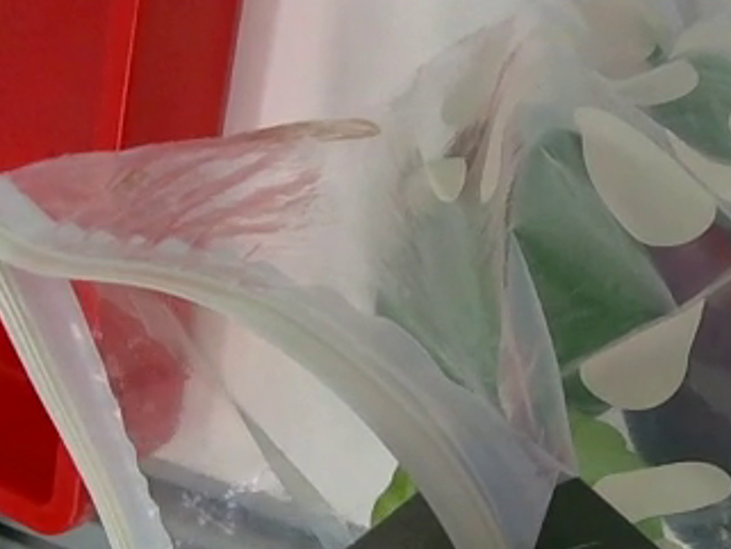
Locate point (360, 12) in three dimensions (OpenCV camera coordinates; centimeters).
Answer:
(-0.1, -9.4, 32.9)

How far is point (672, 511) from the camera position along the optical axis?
24.5 centimetres

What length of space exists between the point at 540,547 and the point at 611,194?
7.17 inches

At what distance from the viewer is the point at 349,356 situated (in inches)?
4.15

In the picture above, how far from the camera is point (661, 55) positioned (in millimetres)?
281

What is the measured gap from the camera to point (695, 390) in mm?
248

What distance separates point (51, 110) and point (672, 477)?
32.4 cm

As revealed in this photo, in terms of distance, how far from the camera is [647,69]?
0.919ft

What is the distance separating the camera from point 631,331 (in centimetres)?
24.8

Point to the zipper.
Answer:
(206, 274)

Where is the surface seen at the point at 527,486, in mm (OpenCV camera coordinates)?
(19, 25, 105)

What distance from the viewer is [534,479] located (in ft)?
0.351

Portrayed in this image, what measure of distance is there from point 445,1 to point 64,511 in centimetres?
24.0

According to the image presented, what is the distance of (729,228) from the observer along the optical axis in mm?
255
